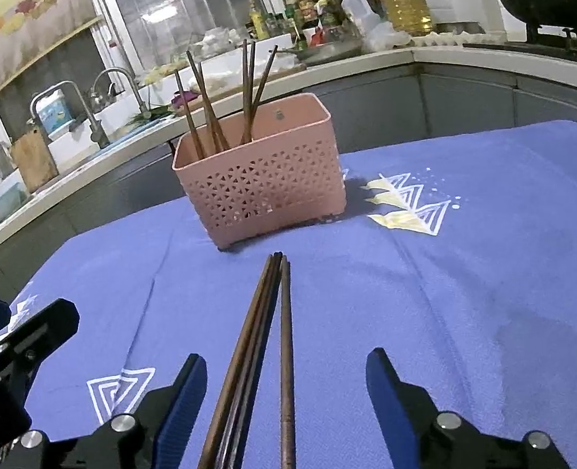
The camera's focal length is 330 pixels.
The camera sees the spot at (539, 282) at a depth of twenty centimetres.
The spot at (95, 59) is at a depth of one hundred thirteen centimetres.
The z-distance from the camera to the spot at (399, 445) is seven centimetres.
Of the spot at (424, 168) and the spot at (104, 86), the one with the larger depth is the spot at (104, 86).
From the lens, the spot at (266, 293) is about twenty-seven centimetres away.
